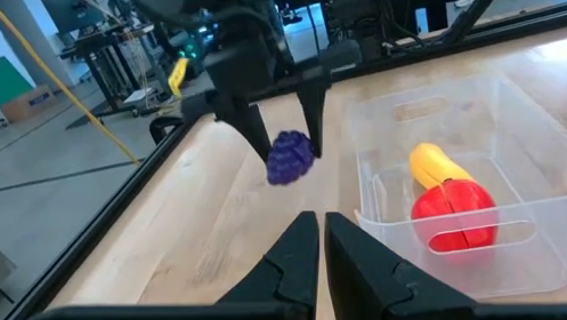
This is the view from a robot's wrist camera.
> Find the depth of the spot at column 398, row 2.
Close to 0.941 m.
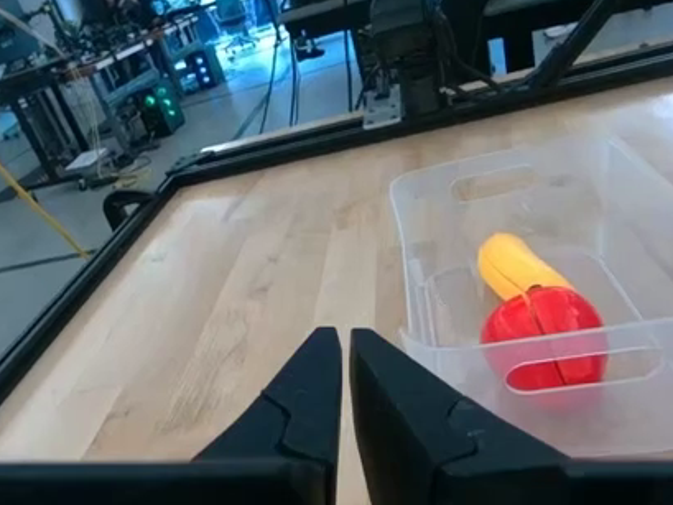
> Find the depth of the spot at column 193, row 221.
Close to 0.619 m.
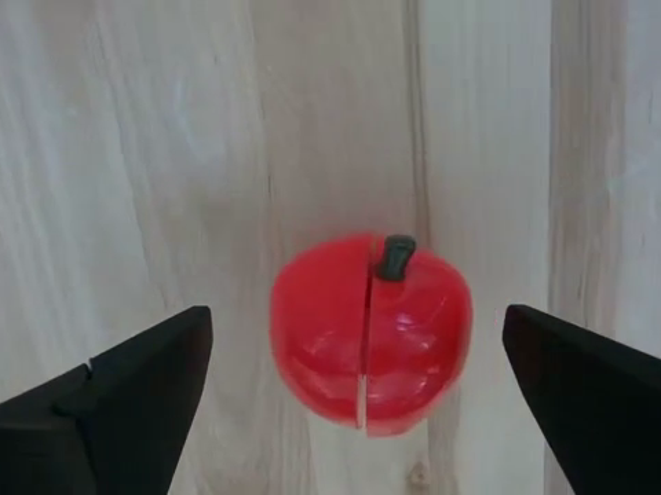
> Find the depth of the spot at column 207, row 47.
Close to 0.132 m.
